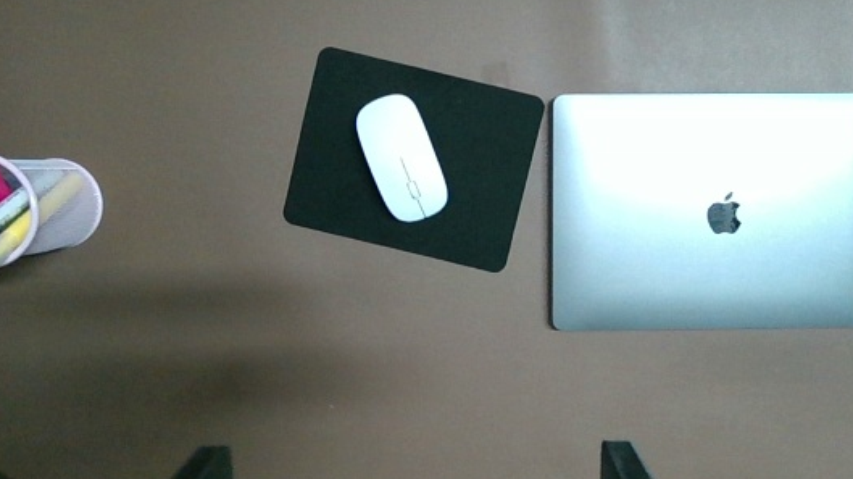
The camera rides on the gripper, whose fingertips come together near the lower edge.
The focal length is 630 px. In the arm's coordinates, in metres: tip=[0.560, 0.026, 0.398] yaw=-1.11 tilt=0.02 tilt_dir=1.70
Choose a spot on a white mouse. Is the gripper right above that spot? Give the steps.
White mouse: pixel (392, 129)
Spot straight below the gripper: (457, 254)
Error right in the image ≈ -0.053 m
Error up in the image ≈ 0.111 m
Image right, in the arm's axes = (cos(yaw), sin(yaw)) = (cos(-1.11), sin(-1.11)) = (0.445, -0.896)
Image up, in the arm's axes = (-sin(yaw), cos(yaw)) = (0.896, 0.445)
Move = error right × image right + error up × image up = -0.053 × (0.445, -0.896) + 0.111 × (0.896, 0.445) = (0.076, 0.097) m
New position = tip + move = (0.560, 0.026) + (0.076, 0.097) = (0.636, 0.123) m
Distance to move = √(0.076² + 0.097²) = 0.123 m
Lined up (within 0.02 m)? 0.123 ≥ 0.02, so no
